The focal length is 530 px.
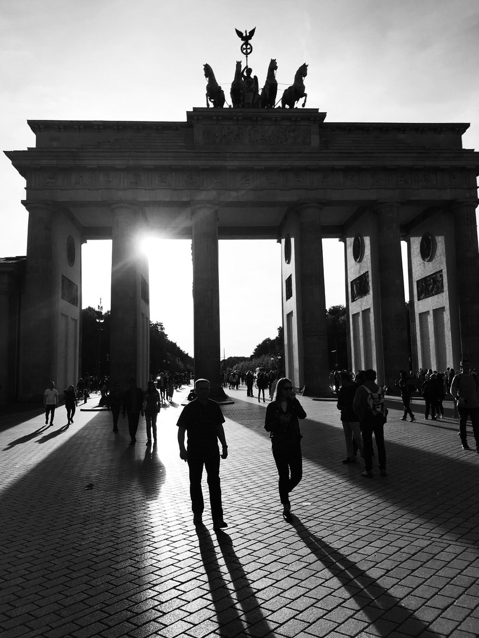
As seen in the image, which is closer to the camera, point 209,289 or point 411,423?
point 411,423

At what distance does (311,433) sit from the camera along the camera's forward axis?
53.8 feet

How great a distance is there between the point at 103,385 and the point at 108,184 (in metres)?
13.0

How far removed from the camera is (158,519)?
23.6 feet

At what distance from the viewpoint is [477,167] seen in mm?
35716

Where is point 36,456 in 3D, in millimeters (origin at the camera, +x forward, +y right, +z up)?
(13156, -5038, -3413)

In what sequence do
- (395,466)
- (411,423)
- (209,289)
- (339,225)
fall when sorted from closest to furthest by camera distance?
(395,466) < (411,423) < (209,289) < (339,225)

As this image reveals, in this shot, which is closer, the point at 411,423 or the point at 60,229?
the point at 411,423

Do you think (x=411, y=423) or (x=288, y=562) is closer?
(x=288, y=562)

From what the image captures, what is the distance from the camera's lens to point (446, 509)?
7.18m

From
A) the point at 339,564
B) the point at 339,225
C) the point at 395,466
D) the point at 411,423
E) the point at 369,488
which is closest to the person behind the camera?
the point at 339,564

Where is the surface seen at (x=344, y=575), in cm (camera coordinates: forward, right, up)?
(506, 100, -245)

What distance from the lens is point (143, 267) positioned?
40.3 metres

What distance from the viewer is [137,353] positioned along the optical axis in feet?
118

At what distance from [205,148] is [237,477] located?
30.0m

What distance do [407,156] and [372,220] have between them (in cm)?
477

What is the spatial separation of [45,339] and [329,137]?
2371cm

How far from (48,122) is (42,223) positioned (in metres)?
7.85

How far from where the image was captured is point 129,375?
3291 cm

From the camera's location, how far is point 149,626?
4.11 m

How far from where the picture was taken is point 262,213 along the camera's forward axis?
131 feet

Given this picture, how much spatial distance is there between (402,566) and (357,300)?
3712 cm

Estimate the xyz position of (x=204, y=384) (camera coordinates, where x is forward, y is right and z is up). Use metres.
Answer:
(7.23, -0.47, -0.90)
